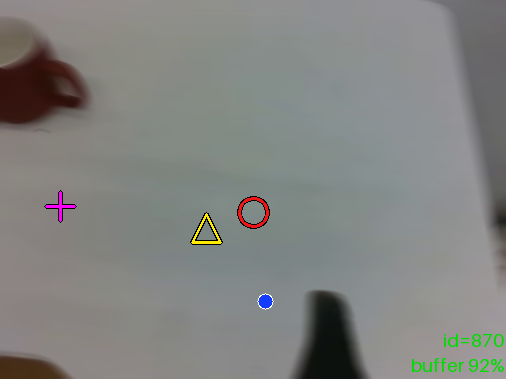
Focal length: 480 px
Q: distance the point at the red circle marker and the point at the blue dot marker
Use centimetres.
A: 9.9 centimetres
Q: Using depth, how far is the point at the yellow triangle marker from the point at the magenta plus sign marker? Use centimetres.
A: 15.4 centimetres
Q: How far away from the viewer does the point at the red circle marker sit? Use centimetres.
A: 52.8 centimetres
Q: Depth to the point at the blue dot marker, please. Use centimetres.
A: 48.1 centimetres
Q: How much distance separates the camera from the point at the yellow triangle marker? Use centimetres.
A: 51.3 centimetres
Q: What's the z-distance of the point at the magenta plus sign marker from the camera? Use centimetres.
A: 50.8 centimetres
